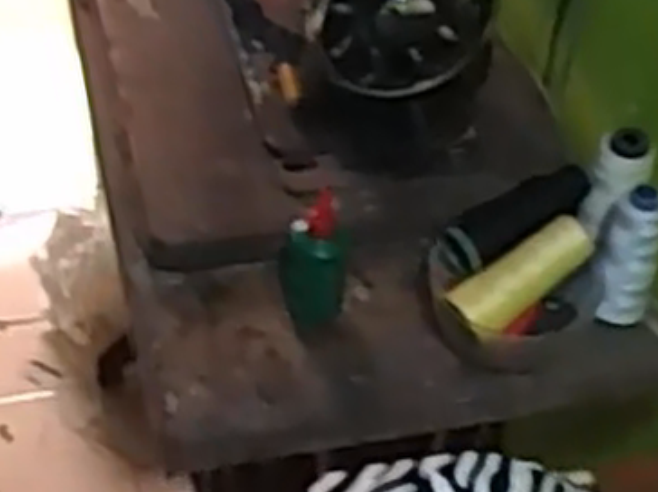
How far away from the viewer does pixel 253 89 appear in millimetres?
1124

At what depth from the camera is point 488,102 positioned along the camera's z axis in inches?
43.95

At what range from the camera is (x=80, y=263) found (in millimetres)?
1783

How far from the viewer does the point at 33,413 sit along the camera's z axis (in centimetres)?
177.6

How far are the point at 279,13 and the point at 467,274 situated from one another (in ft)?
1.25

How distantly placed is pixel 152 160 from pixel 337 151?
0.511ft

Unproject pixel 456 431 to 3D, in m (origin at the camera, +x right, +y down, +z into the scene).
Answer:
(0.090, 0.131, 0.926)

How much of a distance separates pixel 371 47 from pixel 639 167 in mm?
211

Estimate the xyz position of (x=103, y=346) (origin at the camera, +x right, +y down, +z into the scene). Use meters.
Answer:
(-0.313, 0.140, 1.820)

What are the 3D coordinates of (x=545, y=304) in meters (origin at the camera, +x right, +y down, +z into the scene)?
(0.156, 0.042, 0.947)

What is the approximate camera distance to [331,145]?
1.09 metres

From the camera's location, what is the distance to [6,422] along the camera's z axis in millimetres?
1756

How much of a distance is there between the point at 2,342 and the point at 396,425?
107.7 centimetres

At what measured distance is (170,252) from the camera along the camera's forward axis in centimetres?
97.7

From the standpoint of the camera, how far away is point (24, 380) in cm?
181.0

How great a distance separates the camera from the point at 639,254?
0.93 m

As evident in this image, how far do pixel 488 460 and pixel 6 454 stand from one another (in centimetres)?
108.2

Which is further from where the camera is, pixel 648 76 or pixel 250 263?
pixel 648 76

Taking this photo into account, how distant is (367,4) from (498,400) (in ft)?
0.96
